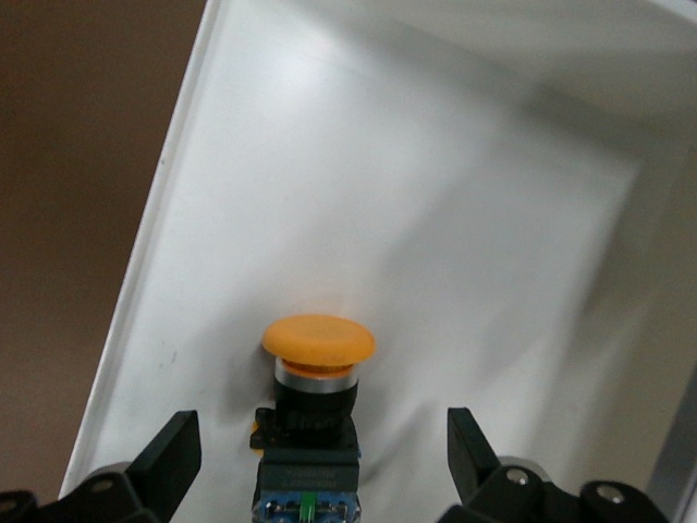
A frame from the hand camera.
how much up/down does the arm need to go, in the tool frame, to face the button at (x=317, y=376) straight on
Up 27mm.

